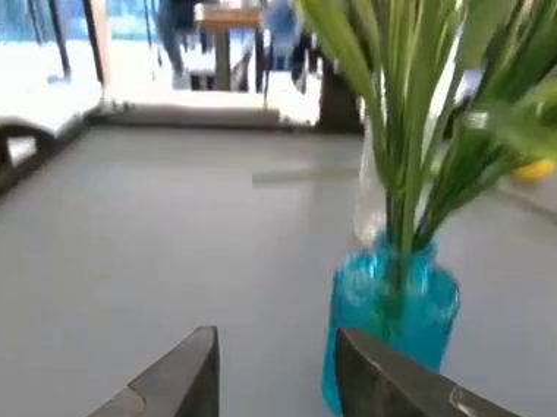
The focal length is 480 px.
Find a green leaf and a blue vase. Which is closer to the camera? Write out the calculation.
Green leaf: pixel (516, 130), depth ~ 12.6 cm
Blue vase: pixel (402, 309), depth ~ 23.3 cm
Depths: 12.6 < 23.3
Closer to the camera: green leaf
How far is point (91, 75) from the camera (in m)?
3.75
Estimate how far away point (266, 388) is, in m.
0.30
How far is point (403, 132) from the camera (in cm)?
20.0
